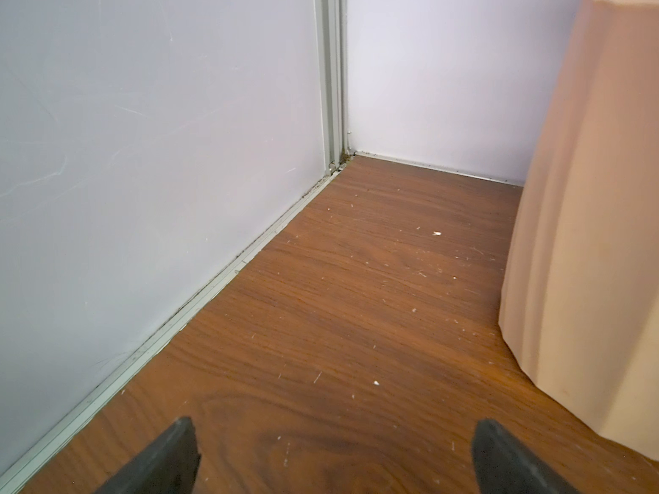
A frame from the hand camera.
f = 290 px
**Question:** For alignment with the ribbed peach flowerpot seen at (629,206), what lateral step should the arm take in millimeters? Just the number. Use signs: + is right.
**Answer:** +121

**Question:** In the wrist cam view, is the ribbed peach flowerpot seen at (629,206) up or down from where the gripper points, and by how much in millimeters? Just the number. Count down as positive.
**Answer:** -55

